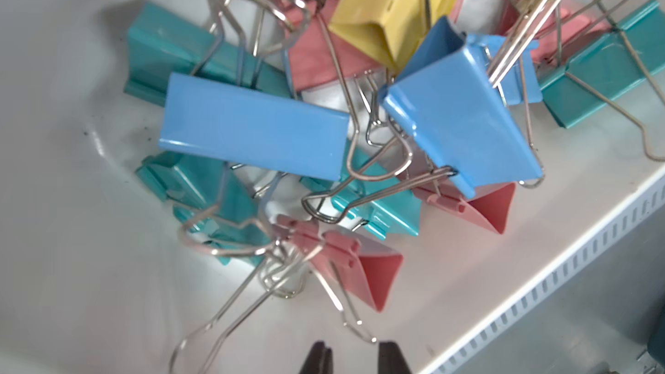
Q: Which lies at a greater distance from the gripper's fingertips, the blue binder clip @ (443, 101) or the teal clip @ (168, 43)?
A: the teal clip
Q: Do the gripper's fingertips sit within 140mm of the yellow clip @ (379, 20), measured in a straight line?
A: yes
